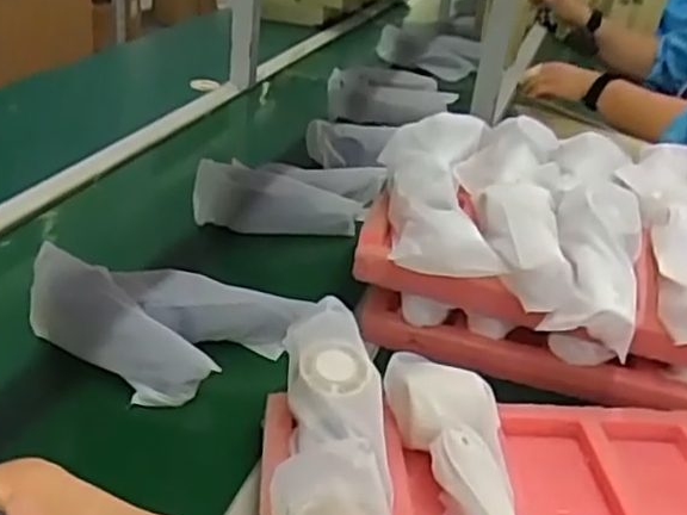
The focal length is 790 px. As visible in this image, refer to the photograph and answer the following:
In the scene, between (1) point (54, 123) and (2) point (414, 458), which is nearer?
(2) point (414, 458)

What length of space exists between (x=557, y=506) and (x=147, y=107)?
3.258 feet

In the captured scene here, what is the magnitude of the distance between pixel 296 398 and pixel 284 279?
411mm

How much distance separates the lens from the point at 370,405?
1.812ft

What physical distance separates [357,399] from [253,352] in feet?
0.628

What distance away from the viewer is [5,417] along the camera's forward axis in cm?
57.9

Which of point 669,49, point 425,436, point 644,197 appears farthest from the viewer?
point 669,49

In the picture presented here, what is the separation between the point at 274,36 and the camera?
5.829 feet

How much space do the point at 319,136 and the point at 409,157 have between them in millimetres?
319

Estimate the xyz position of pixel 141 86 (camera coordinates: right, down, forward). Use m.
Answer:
(-0.345, -0.291, 1.338)

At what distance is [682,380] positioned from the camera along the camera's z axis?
682 mm

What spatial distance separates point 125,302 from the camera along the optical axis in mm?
665

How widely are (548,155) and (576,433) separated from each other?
1.048ft

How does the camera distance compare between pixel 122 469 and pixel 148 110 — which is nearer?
pixel 122 469

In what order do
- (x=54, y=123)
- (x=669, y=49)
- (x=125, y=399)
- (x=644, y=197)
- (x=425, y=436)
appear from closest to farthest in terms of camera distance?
(x=425, y=436) → (x=125, y=399) → (x=644, y=197) → (x=54, y=123) → (x=669, y=49)

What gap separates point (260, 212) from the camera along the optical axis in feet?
2.954

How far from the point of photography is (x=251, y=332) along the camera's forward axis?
0.708 metres

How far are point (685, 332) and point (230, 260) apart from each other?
1.659ft

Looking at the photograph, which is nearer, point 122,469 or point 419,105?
point 122,469

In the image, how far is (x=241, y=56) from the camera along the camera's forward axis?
1.654 metres

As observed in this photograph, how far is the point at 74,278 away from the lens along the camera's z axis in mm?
663

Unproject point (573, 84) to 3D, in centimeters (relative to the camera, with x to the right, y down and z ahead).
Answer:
(37.6, -28.4, 133.9)

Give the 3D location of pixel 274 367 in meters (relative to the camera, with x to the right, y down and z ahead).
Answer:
(-0.064, 0.102, 0.725)
